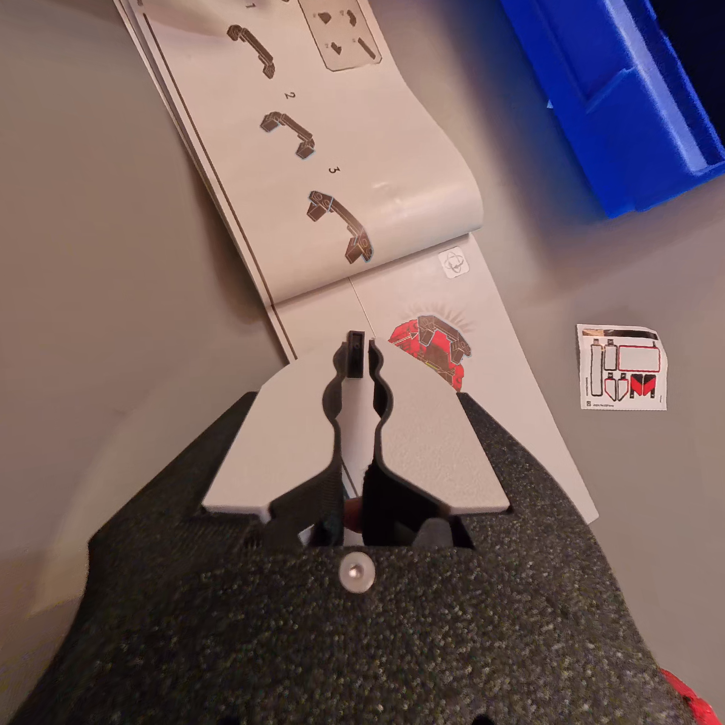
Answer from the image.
Prompt: So how far away from us is the surface at (x=151, y=189) in this picture? Answer in millimetres.
Response: about 148 mm

Prompt: So how far away from us is the surface at (x=297, y=602) in this picture? Answer in millimetres.
Response: about 46 mm

Prompt: So how far away from us is the surface at (x=84, y=421) in this picture? Answer in millimetres.
Response: about 132 mm

Prompt: So how far away from us is the surface at (x=185, y=113) in this picture? Answer in millimetres.
Response: about 150 mm

Prompt: So how far away from us is the surface at (x=397, y=99) in this picture? Answer in millimetres.
Response: about 175 mm

Prompt: So how far away from us is the surface at (x=328, y=452) in this picture? Answer in millimetres.
Response: about 75 mm

